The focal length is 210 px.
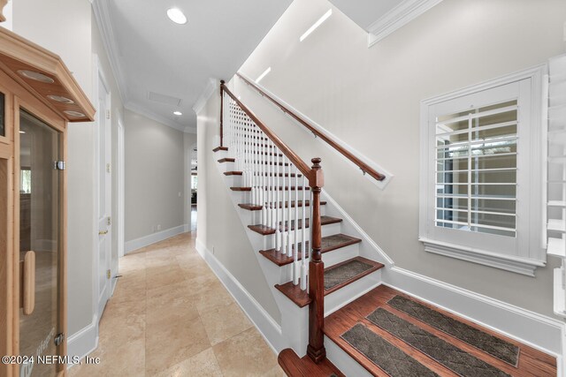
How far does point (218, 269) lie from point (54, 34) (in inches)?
109

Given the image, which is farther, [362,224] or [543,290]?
[362,224]

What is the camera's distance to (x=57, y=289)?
1.12 metres

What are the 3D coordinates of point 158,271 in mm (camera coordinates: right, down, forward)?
(-1911, 1279, 3197)

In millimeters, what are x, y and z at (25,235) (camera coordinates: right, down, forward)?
(-1087, 198, 876)

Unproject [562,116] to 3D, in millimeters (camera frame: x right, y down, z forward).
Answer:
(842, -215, 625)

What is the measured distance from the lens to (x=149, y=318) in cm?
212

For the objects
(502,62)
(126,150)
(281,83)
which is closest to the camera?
(502,62)

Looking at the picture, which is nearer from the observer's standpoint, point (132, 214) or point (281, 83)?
point (281, 83)

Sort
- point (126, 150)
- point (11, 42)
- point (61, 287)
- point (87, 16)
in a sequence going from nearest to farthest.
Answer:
point (11, 42), point (61, 287), point (87, 16), point (126, 150)

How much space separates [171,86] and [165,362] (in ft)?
11.9

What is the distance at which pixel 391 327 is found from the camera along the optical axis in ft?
4.81

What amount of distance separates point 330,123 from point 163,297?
2936mm

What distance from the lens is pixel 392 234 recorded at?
1.98 m

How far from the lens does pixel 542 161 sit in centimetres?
126

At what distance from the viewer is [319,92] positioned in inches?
107

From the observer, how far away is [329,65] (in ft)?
8.54

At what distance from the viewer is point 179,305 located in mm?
2318

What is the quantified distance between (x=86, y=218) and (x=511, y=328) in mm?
3237

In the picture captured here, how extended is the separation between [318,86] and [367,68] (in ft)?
2.34

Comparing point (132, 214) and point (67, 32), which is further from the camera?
point (132, 214)

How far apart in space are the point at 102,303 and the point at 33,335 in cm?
156

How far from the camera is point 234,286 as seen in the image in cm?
246
